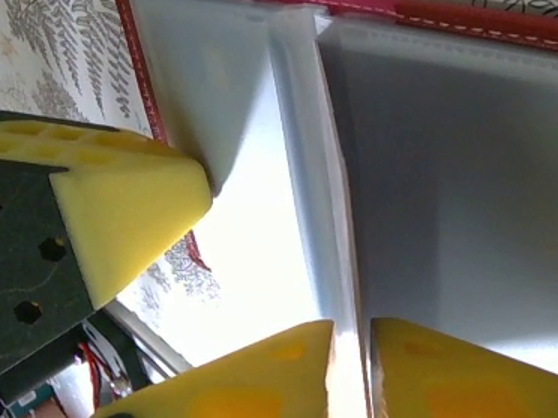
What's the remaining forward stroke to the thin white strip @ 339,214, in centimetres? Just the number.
3.9
